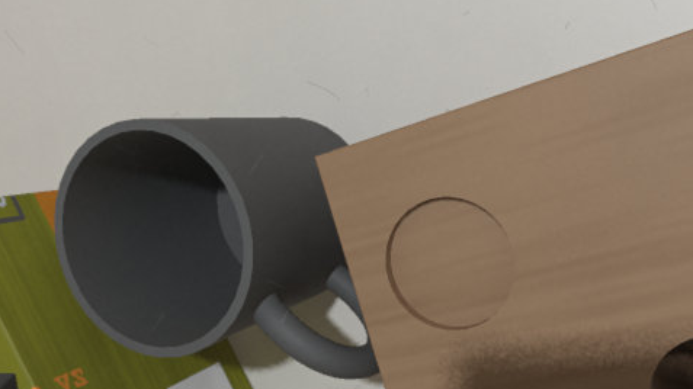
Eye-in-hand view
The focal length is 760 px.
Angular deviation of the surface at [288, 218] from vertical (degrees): 0
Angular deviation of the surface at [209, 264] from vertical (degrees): 0
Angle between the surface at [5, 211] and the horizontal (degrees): 90
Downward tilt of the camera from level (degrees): 64
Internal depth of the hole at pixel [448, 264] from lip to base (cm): 0.4
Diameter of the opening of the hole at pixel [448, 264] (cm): 3.3
